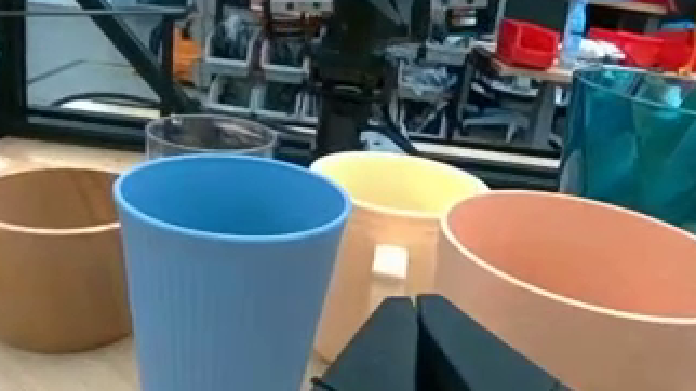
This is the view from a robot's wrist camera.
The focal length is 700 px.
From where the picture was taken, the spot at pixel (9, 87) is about 71.8 cm away.
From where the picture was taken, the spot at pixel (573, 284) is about 20.5 cm away.
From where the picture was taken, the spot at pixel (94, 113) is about 78.5 cm away.
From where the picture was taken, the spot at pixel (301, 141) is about 79.2 cm away.
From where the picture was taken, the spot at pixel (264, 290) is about 21.7 cm away.
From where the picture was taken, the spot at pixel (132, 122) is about 77.4 cm away.
